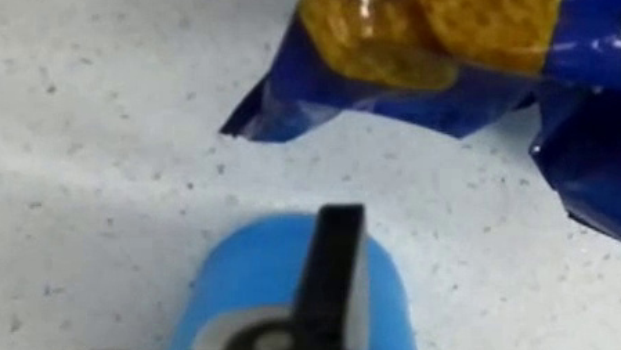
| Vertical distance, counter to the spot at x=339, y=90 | 2.6 in. |
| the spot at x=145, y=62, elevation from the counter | 0.0 in. |
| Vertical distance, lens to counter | 8.6 in. |
